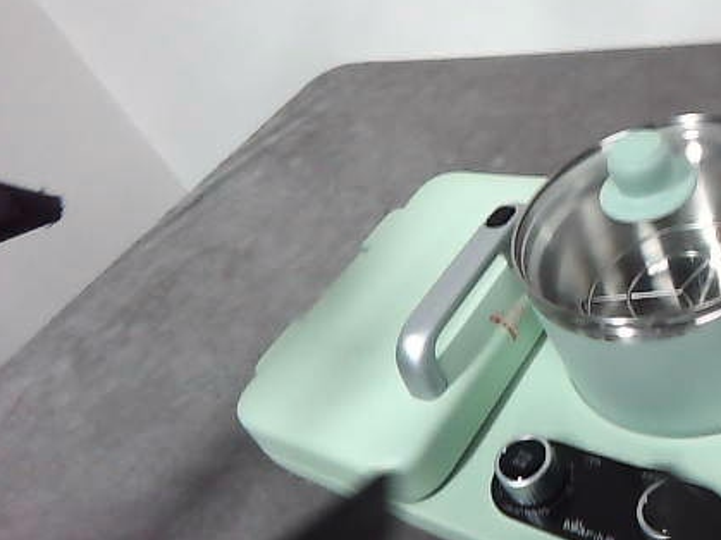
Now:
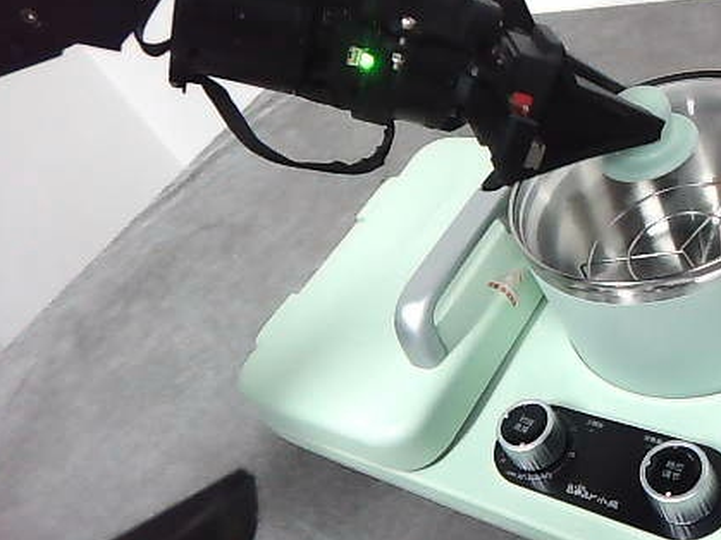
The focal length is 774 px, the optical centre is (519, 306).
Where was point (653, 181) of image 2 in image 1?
[652, 222]
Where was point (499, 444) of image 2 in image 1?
[497, 478]
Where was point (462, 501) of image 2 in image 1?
[457, 534]
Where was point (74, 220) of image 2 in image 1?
[76, 241]
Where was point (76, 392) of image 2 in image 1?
[73, 413]
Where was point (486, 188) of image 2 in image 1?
[490, 223]
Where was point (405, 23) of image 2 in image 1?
moved
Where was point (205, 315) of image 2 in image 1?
[205, 339]
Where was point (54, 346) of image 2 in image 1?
[52, 366]
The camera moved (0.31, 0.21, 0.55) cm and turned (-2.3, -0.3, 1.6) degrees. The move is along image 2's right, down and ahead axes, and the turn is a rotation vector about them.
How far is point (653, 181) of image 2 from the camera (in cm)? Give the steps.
Same point in image 1: (652, 222)
Lens distortion: small
With the camera's turn undone = (652, 222) rotated by (2.3, 0.3, -1.6) degrees = (654, 187)
Shift in y = 187 - 181 = 6 px, too small to triangulate
Depth ≈ 38.2 cm
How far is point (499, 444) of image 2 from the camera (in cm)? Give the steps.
Same point in image 1: (497, 478)
Lens distortion: small
With the camera's turn undone = (497, 478) rotated by (2.3, 0.3, -1.6) degrees = (506, 446)
Shift in x = 506 - 499 = 7 px, too small to triangulate
Depth ≈ 40.9 cm
